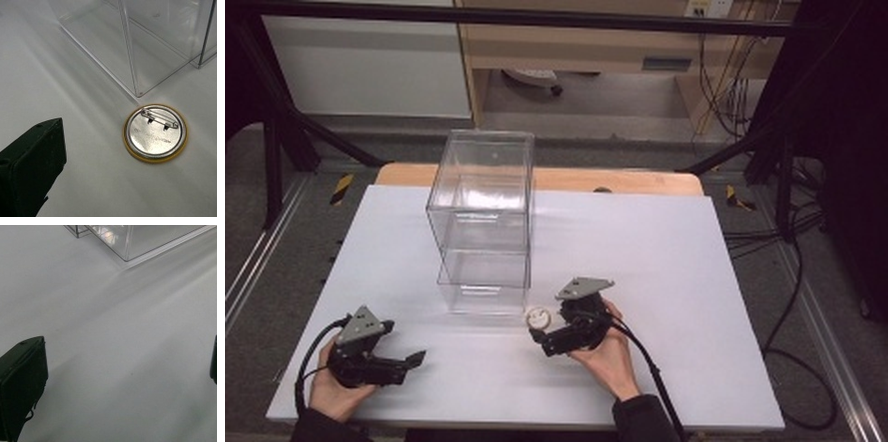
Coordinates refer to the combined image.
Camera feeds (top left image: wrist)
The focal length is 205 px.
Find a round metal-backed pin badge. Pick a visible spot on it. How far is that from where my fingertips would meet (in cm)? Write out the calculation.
Where the fingertips would meet: pixel (152, 124), depth: about 11.2 cm
Round metal-backed pin badge: pixel (155, 133), depth: about 14.0 cm
Forward = object depth - fingertip depth = 14.0 - 11.2 = 2.8 cm
Right of the fingertips: about 0.4 cm
Down from the fingertips: about 0.8 cm
Straight-line distance = sqrt(forward^2 + right^2 + down^2) = sqrt(2.8^2 + 0.4^2 + 0.8^2) = 2.9 cm
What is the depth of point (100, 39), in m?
0.203
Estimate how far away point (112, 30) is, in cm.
20.7
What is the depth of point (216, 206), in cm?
11.6
